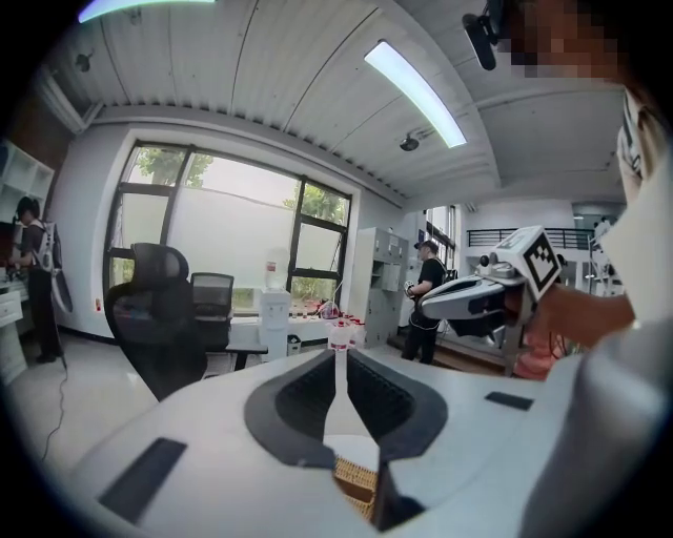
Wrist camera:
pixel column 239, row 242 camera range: 1.94 meters
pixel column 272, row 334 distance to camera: 1.64 meters
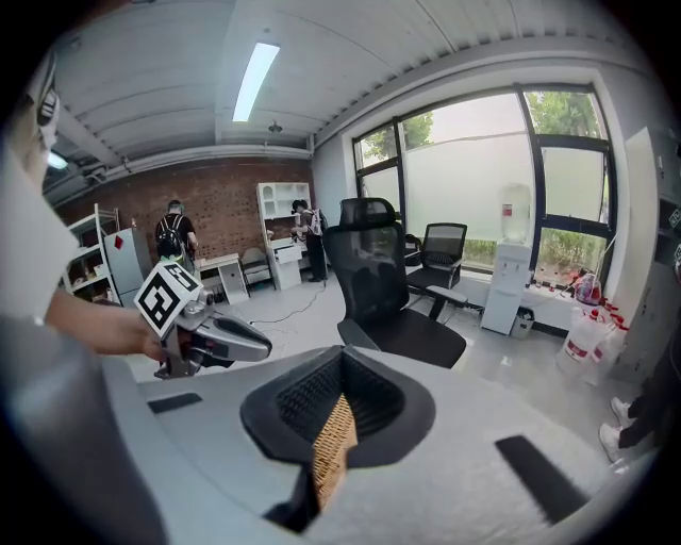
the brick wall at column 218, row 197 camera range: 2.36 meters
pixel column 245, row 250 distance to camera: 2.85 meters
